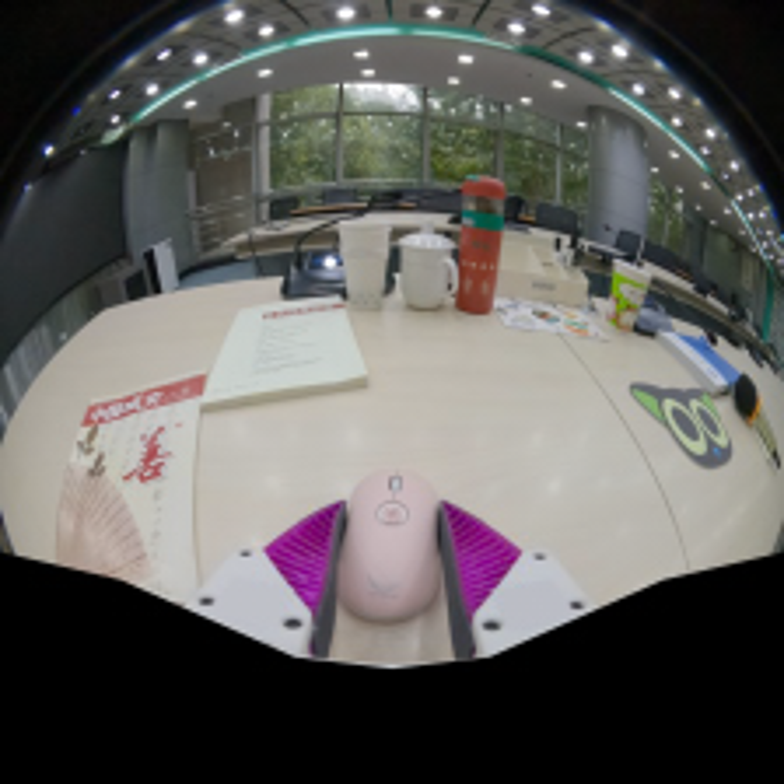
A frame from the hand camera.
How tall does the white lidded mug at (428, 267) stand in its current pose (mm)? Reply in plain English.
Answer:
Its top is 108 millimeters up.
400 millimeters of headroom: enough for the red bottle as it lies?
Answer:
yep
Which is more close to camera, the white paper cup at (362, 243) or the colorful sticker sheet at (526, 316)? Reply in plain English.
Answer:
That would be the white paper cup.
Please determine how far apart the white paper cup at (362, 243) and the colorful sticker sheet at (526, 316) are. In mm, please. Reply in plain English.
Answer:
~294 millimeters
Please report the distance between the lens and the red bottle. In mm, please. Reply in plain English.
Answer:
The camera is 368 millimeters from the red bottle.
